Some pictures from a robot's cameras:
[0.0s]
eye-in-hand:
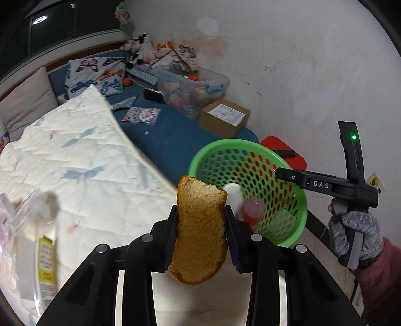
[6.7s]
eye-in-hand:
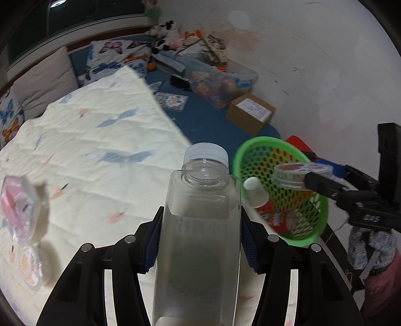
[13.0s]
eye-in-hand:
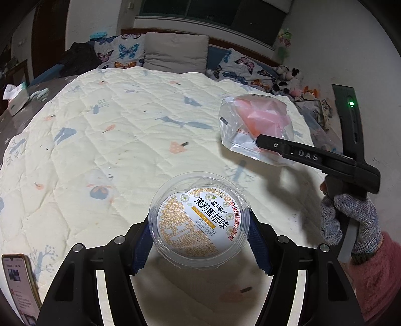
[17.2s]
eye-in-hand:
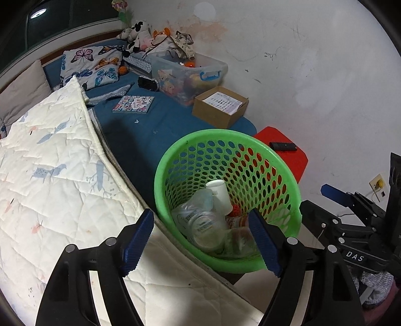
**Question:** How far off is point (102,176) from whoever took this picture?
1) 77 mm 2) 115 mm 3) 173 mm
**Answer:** 3)

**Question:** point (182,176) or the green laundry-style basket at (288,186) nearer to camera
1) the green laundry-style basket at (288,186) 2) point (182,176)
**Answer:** 1)

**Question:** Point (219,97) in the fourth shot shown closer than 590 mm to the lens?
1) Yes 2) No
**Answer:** 2)

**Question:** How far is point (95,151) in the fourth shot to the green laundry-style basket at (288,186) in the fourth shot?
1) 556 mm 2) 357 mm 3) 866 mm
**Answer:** 2)

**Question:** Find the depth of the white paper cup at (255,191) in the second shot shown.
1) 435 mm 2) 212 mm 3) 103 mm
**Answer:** 1)

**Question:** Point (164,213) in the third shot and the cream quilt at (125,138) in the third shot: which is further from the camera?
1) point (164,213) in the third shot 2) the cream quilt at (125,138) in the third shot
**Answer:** 2)

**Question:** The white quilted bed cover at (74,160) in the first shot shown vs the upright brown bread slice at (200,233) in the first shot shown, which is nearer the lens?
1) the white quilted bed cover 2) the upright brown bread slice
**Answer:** 2)

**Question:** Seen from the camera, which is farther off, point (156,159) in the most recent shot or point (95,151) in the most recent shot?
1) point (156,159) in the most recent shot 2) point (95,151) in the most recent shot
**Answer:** 1)

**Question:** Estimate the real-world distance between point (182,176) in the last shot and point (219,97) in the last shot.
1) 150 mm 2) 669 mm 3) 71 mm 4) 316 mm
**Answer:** 2)

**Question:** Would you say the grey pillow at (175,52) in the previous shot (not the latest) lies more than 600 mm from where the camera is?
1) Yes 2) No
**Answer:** 1)

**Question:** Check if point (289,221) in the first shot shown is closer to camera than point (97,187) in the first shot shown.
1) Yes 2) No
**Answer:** 2)

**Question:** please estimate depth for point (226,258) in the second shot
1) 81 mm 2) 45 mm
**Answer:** 1)

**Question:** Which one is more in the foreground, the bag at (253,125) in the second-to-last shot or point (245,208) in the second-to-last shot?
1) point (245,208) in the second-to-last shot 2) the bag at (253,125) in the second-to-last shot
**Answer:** 1)

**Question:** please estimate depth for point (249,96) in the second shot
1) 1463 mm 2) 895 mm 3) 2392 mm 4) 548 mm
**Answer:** 2)

